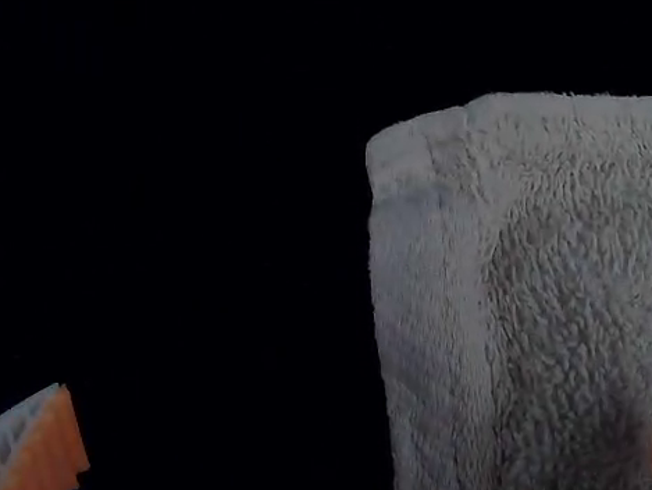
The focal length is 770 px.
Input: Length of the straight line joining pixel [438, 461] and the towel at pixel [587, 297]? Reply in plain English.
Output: Close to 1.6 in.
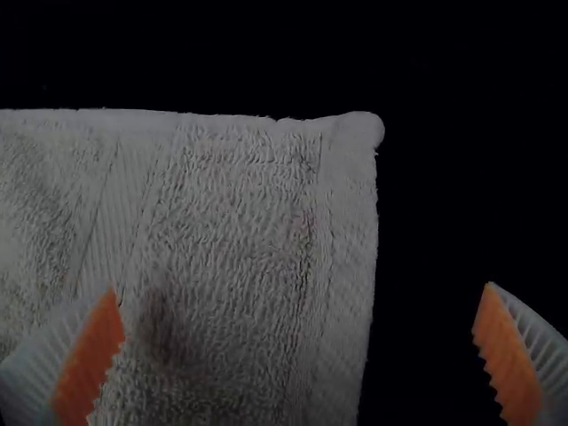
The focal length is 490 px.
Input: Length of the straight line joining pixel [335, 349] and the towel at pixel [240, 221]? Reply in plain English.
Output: Close to 1.6 in.
